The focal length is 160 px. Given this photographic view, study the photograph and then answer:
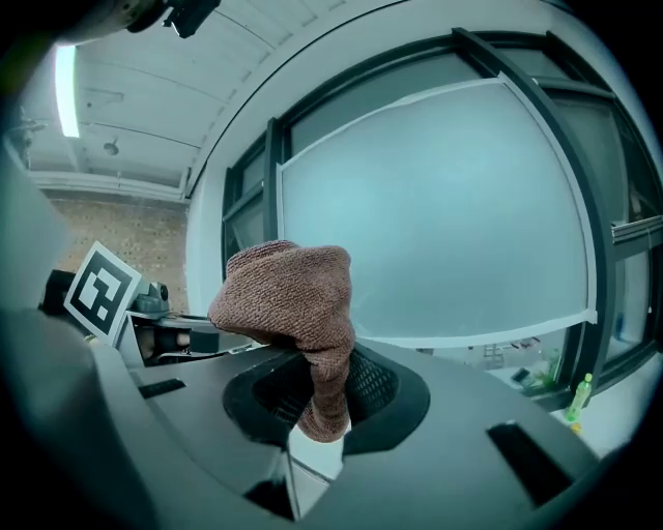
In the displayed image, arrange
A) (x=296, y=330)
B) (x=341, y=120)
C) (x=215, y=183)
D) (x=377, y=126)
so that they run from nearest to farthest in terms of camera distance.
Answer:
(x=296, y=330)
(x=377, y=126)
(x=341, y=120)
(x=215, y=183)

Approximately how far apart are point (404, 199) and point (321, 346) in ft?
2.315

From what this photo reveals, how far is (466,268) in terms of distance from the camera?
48.5 centimetres

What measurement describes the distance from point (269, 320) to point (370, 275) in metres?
0.674

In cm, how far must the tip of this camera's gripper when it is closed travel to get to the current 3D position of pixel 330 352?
3.1

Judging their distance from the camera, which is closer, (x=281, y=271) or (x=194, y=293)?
(x=281, y=271)

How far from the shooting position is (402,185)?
0.619 meters

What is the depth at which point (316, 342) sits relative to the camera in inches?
2.86

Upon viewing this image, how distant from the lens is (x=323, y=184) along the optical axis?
2.820 ft

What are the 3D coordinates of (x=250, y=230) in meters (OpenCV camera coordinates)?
(-0.741, -0.283, 1.317)

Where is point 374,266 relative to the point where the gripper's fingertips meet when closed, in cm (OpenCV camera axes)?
(20.3, -2.9, 59.2)

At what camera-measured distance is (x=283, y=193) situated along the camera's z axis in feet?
3.470

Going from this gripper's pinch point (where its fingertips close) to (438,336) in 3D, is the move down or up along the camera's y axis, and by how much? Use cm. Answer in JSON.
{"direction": "down", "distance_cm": 25.9}

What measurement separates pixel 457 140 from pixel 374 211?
51.2 centimetres

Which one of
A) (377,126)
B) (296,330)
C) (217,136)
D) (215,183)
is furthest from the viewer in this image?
(215,183)

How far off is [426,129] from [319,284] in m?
0.894

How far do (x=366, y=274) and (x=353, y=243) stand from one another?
6.43 inches

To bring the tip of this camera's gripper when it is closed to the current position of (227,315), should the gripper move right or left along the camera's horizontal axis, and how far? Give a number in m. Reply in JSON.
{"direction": "left", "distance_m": 0.048}

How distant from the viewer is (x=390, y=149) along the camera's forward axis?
25.19 inches

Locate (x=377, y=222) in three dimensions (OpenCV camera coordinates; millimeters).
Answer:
(211, -180, 689)

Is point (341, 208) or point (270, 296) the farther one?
point (341, 208)

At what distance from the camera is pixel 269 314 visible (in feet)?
0.226

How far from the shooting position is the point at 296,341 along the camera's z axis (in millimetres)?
73

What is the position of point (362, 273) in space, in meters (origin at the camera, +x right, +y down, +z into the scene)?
(0.145, 0.059, 0.731)

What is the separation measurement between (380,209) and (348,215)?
16.7 centimetres

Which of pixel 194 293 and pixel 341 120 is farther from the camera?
pixel 194 293

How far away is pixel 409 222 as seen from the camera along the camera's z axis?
1.996 ft
